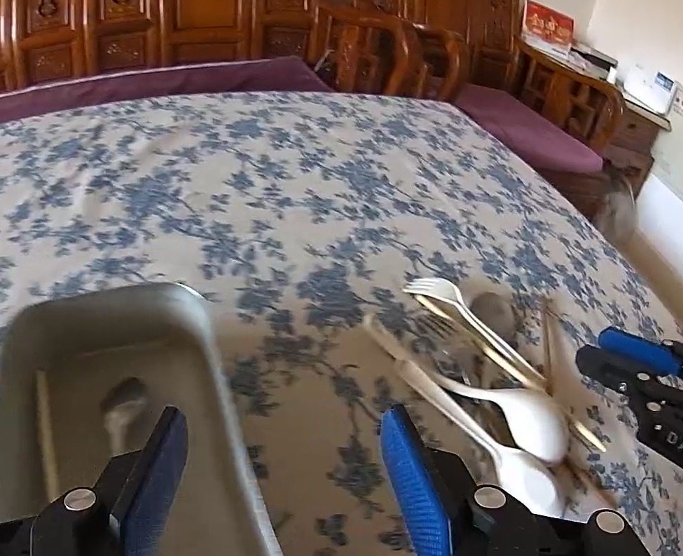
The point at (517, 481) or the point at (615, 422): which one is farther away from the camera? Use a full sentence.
Out of the point at (517, 481) and the point at (615, 422), the one further from the camera is the point at (615, 422).

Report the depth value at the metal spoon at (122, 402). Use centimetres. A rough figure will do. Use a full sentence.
Relative to the camera, the metal spoon at (122, 402) sits at a depth of 23cm.

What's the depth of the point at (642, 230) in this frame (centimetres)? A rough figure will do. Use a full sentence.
Relative to the camera, the point at (642, 230) sits at a depth of 159cm.

